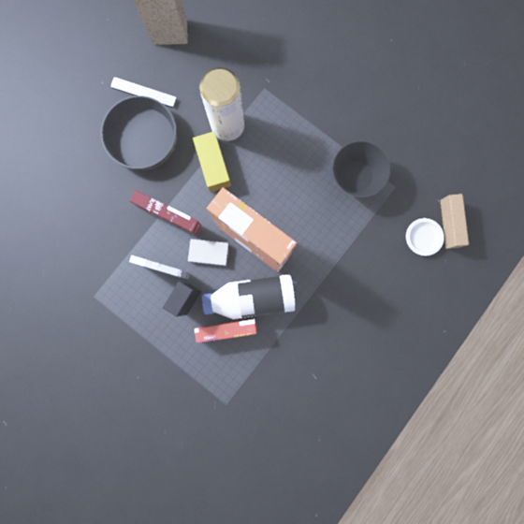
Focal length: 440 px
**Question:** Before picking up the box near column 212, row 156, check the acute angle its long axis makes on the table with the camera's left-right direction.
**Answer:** 73 deg

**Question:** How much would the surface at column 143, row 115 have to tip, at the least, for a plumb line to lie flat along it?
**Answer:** 90 deg

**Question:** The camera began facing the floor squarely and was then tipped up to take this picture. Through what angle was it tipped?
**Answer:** 5 deg

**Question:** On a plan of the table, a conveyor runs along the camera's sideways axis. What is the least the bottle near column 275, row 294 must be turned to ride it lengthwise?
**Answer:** 8 deg

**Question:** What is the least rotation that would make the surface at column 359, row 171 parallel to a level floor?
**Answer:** 0 deg

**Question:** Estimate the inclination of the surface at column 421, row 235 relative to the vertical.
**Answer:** 90 deg

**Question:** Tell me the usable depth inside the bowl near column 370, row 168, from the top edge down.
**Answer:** 1.5 inches

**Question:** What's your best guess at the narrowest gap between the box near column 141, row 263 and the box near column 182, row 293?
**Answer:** 0.3 inches

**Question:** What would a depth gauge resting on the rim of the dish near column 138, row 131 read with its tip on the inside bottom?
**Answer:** 1.1 inches

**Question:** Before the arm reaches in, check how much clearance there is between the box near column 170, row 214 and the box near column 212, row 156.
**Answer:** 2.1 inches

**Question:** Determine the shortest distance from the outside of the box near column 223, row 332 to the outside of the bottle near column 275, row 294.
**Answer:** 0.2 inches

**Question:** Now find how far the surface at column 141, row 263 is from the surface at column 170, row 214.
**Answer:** 3.3 inches

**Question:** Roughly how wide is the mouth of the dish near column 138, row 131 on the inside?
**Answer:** 4.4 inches

